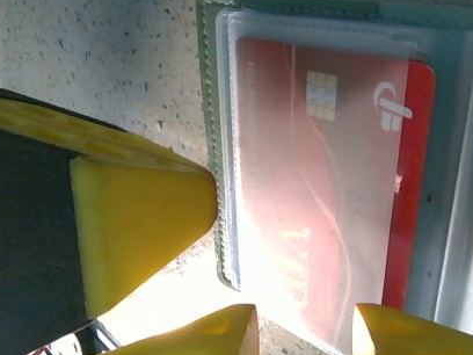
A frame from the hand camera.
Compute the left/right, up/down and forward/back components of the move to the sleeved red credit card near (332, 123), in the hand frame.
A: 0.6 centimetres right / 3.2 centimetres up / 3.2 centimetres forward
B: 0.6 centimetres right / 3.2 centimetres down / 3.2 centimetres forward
A
